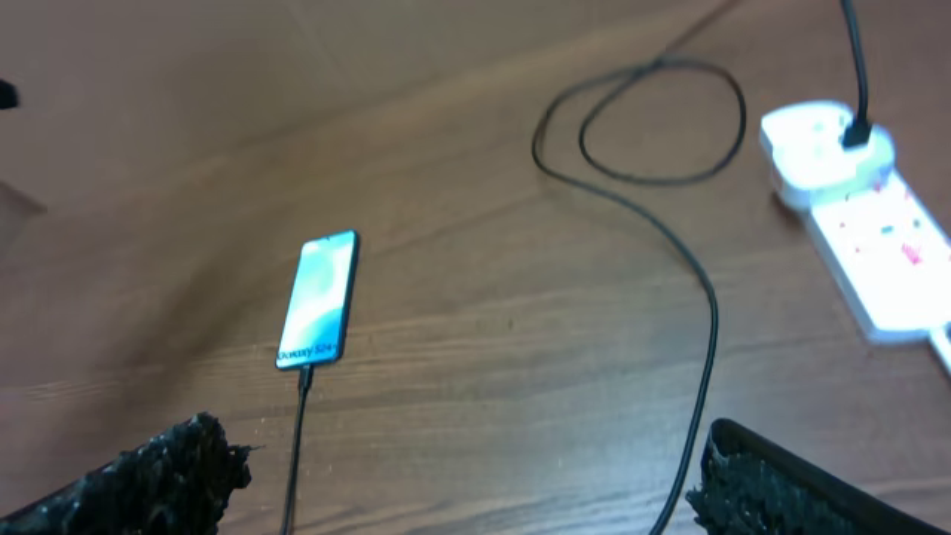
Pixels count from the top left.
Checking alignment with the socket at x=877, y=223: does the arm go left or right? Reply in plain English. With the gripper as reference, the socket at x=877, y=223 sits to the right.
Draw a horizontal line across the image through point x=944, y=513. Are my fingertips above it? Yes.
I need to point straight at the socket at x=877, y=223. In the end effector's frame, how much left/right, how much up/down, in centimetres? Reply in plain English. The alignment correction needed for the socket at x=877, y=223 in the gripper's own frame is 27.9 cm right and 4.0 cm down.
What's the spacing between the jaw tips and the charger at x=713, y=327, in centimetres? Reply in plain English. The gap from the gripper tips to the charger at x=713, y=327 is around 31.6 cm.
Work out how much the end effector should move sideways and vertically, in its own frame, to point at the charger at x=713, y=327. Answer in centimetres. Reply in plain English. In the gripper frame, pointing the fingers straight at the charger at x=713, y=327 calls for a shift of 17.8 cm right and 11.8 cm down.
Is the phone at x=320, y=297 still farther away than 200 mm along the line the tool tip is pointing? yes
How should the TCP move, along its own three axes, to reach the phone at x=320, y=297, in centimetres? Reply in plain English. Measured from the fingertips in the gripper frame, the phone at x=320, y=297 lies 16.3 cm left, 17.3 cm down and 37.8 cm forward.
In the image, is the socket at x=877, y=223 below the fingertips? No.
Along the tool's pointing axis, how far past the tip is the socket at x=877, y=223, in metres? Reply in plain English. The approach-axis offset between the TCP and the socket at x=877, y=223 is 0.242 m.
